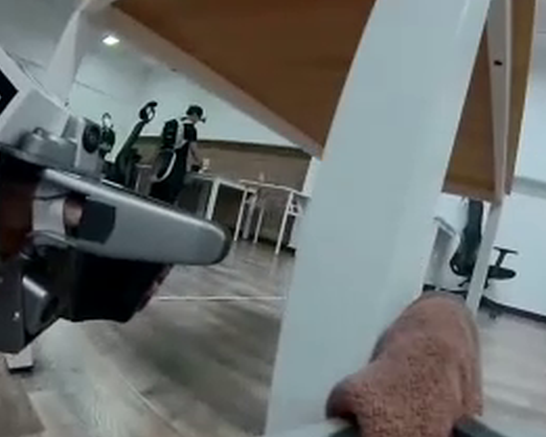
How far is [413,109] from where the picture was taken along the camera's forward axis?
129mm

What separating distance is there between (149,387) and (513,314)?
3.186 m

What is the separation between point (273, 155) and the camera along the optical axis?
4734mm

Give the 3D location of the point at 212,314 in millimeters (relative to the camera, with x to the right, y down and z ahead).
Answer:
(-240, 351, 1235)

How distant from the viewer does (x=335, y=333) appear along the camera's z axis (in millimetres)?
136

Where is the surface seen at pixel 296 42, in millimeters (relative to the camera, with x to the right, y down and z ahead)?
(22, -331, 592)

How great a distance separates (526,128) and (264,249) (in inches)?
127.38

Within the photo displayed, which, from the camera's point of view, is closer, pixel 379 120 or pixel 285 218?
pixel 379 120

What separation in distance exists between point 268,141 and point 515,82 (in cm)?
448.5

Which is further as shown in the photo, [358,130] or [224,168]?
[224,168]

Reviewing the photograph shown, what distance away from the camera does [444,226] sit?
2.460 metres

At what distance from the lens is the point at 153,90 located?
7.160m

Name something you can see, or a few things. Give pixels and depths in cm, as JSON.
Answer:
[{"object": "white leg", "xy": [390, 130], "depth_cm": 13.4}]

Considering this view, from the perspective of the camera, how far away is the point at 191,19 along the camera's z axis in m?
0.634

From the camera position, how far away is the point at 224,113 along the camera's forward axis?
5.493 meters

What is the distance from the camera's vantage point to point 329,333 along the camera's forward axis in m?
0.138

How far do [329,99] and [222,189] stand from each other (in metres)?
4.551

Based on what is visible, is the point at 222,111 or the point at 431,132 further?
the point at 222,111
